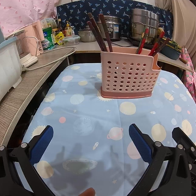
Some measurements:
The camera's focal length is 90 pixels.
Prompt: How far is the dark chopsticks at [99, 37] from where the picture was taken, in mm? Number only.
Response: 170

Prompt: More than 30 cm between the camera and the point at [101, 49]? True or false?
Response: false

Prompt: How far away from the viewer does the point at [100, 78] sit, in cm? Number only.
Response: 37.2

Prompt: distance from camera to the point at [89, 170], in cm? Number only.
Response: 15.1

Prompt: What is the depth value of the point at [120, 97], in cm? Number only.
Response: 29.0

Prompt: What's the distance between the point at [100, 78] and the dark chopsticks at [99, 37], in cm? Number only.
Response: 20.9

